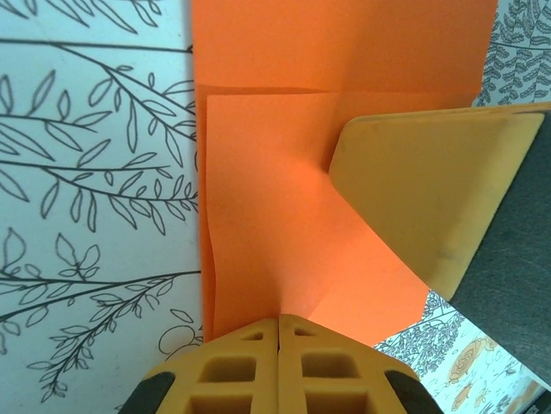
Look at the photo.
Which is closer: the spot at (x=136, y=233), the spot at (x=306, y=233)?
the spot at (x=136, y=233)
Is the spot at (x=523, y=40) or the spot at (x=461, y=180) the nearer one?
the spot at (x=461, y=180)
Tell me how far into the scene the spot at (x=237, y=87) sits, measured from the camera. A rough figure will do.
3 inches
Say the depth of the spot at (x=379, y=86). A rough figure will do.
3 inches
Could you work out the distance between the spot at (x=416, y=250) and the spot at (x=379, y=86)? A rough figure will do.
2 inches
